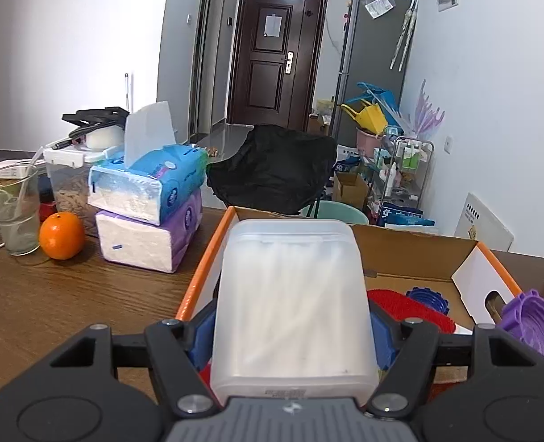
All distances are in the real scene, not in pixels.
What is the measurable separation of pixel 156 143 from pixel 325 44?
4.295m

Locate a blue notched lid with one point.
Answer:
[427,299]

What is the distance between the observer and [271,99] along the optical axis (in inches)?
172.70

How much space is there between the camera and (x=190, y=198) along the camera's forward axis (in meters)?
0.422

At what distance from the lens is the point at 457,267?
0.396 meters

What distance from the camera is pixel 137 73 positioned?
7.562ft

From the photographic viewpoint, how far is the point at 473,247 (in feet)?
1.249

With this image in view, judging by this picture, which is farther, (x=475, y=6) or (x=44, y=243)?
(x=475, y=6)

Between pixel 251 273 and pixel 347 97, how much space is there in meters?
2.797

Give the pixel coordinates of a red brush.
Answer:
(407, 311)

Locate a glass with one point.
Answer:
[17, 212]

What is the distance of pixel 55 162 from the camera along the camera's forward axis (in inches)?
14.37

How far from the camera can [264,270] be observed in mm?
128

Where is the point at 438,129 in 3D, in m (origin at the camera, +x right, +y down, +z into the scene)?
(0.974, -0.545, 1.739)

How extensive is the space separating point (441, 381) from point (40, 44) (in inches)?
138.61

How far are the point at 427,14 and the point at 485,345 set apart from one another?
272.8 cm

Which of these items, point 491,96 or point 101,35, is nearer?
point 491,96

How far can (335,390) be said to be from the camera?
94 millimetres

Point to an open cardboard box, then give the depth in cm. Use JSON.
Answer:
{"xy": [412, 246], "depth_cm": 39.0}

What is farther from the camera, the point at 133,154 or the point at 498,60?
the point at 498,60

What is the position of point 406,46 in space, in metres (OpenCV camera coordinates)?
(1.122, -1.498, 2.386)
